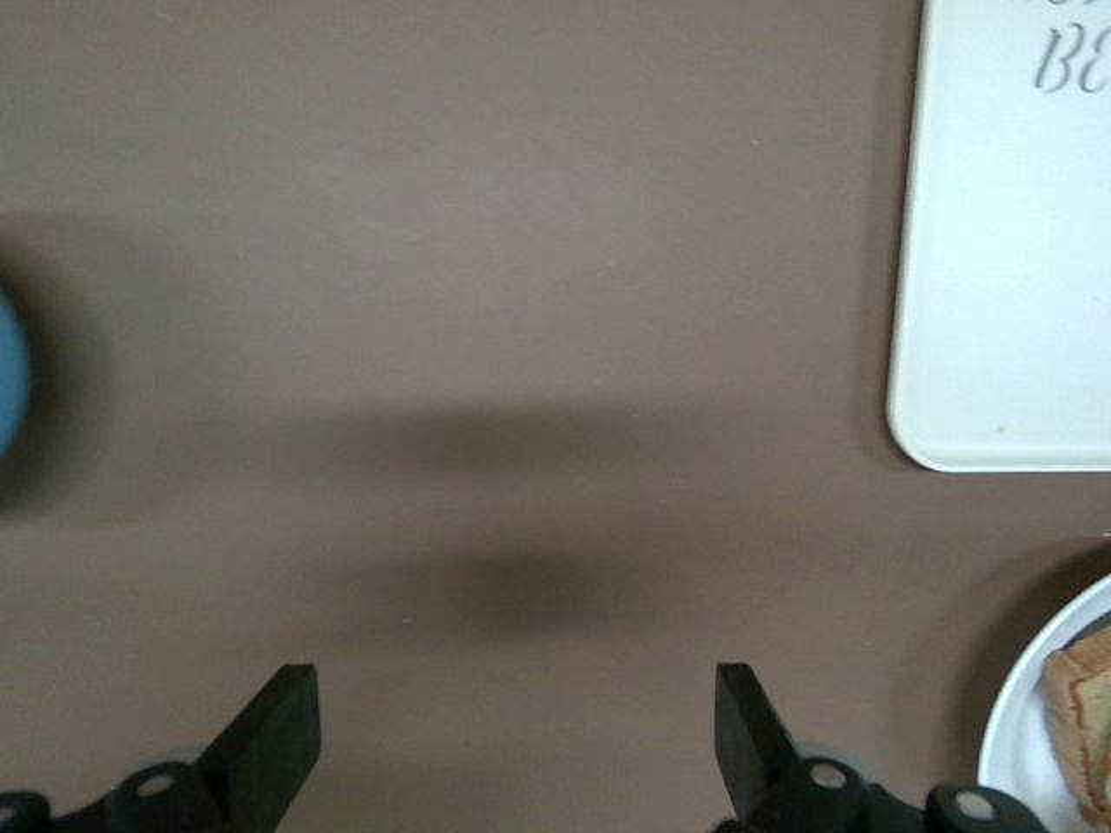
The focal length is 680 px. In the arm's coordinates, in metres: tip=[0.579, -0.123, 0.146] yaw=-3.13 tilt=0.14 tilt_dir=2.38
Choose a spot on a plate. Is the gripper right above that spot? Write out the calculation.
Plate: pixel (1016, 754)
Where the gripper would land: (505, 499)
Offset right in the image ≈ 0.259 m
Offset up in the image ≈ -0.146 m
Image right, in the arm's axes = (cos(yaw), sin(yaw)) = (cos(-3.13), sin(-3.13)) = (-1.000, -0.012)
Image up, in the arm's axes = (-sin(yaw), cos(yaw)) = (0.012, -1.000)
Move = offset right × image right + offset up × image up = 0.259 × (-1.000, -0.012) + (-0.146) × (0.012, -1.000) = (-0.261, 0.143) m
Goal = tip + move = (0.579, -0.123) + (-0.261, 0.143) = (0.318, 0.020) m
Distance to move = √((-0.261)² + 0.143²) = 0.298 m
Lined up (within 0.02 m)? 0.298 ≥ 0.02, so no
